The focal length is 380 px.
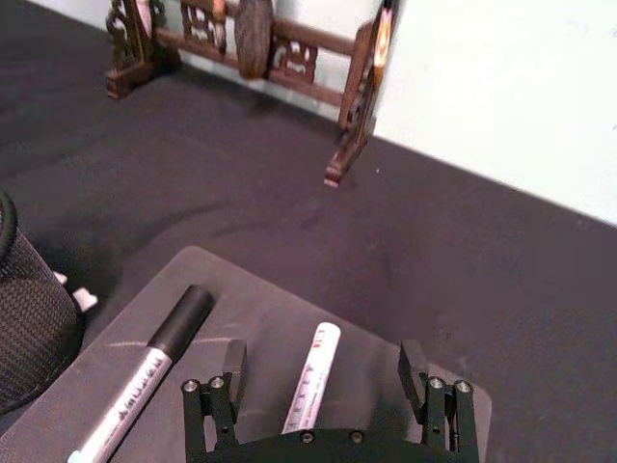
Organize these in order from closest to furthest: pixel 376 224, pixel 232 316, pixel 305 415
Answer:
pixel 305 415 < pixel 232 316 < pixel 376 224

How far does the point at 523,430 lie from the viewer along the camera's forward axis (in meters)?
0.219

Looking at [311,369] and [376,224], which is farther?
[376,224]

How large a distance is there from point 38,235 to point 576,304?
15.74 inches

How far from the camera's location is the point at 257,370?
8.86 inches

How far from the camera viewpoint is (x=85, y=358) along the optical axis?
21.9cm

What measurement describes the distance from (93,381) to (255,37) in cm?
26.8

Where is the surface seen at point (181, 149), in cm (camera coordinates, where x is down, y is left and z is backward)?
(-7.6, 11.6, -35.2)

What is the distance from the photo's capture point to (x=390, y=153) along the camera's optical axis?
0.380 meters

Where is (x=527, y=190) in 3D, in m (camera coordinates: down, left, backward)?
(-0.039, -0.211, -0.358)

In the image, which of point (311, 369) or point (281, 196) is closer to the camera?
point (311, 369)

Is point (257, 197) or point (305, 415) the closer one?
point (305, 415)

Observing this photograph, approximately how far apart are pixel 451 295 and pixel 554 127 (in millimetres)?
172

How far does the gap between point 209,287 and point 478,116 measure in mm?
272

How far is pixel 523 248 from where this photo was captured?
0.313 m

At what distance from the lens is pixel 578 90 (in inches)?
11.41

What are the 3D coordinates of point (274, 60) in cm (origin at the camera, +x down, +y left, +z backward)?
(-15.4, 2.9, -34.0)

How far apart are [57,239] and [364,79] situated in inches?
10.13

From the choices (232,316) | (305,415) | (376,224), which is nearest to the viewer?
(305,415)

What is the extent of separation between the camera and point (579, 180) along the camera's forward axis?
0.331 m

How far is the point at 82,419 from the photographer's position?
0.648 feet

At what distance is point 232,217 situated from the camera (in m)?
0.303

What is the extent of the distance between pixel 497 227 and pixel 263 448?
0.943ft
